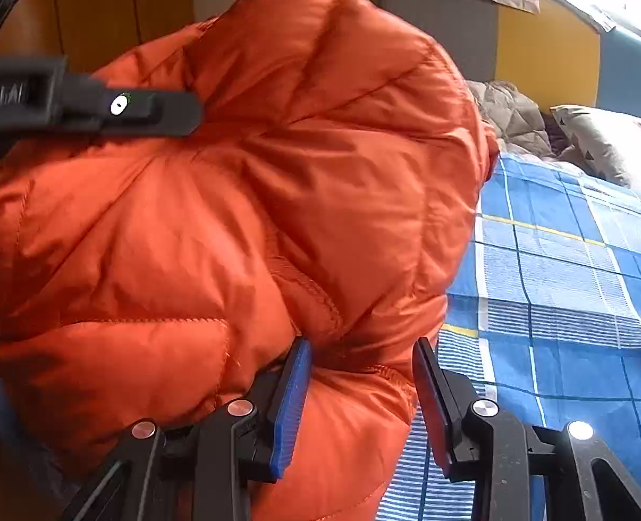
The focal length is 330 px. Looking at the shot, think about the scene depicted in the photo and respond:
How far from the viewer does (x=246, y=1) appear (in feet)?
0.33

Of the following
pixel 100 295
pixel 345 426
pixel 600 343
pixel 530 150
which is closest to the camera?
pixel 100 295

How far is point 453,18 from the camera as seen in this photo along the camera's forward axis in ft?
2.31

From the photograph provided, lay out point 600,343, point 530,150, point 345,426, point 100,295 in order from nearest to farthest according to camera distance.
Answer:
point 100,295
point 345,426
point 600,343
point 530,150

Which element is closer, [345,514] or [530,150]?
[345,514]

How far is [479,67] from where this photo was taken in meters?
0.76

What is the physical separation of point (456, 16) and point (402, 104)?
0.94 meters

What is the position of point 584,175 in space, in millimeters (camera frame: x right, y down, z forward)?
(403, -137, 374)

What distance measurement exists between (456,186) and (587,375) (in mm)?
182

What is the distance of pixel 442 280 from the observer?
0.13 m

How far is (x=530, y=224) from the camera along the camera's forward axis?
29.8cm

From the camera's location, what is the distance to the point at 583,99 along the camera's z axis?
683 millimetres

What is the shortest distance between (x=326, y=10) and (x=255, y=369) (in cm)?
13.4

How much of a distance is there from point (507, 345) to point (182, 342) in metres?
0.21

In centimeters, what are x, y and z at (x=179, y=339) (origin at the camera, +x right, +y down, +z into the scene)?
(-3.8, 2.1, 8.1)

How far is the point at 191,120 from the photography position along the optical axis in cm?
10.7

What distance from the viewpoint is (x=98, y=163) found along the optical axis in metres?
0.09

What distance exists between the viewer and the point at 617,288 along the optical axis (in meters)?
0.22

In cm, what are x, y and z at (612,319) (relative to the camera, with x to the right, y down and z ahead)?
(24.9, 5.1, 19.6)

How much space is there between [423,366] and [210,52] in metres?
0.14

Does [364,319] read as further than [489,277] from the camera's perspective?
No

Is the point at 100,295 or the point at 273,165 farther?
the point at 273,165
